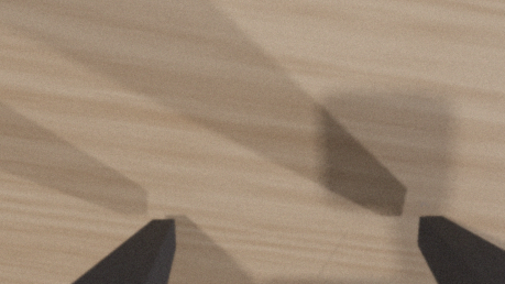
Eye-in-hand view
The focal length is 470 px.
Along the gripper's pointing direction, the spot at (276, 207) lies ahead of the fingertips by 0.6 centimeters.
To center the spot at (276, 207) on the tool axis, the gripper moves 0.5 centimeters to the left and 0.4 centimeters up.
